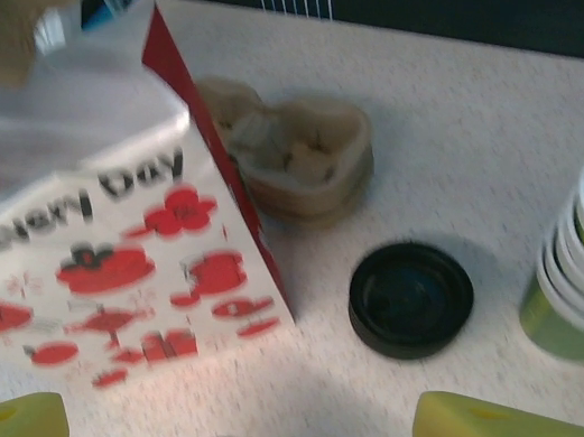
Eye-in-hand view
### If the brown cup carrier at (302,151) were slid straight toward the black lid at (411,291), would it move left or right across the image?
A. right B. left
A

### To put the mint cup at (558,327) on the opposite side of the brown cup carrier at (302,151) in the camera's view, should it be moved left or right?
A. right B. left
B

### If the image were rotated by 180 degrees, would the black lid at (411,291) lie to the left or right of the mint cup at (558,327)?
A. right B. left
A

### If pixel rows were numbered from the bottom of the photo upward, which of the mint cup at (558,327) or the brown cup carrier at (302,151) would sit on a lower-numbered row?
A. the brown cup carrier B. the mint cup
B

### If the mint cup at (558,327) and the brown cup carrier at (302,151) swapped places, would the mint cup at (558,327) end up closer to the camera than it is now?
A. no B. yes
A

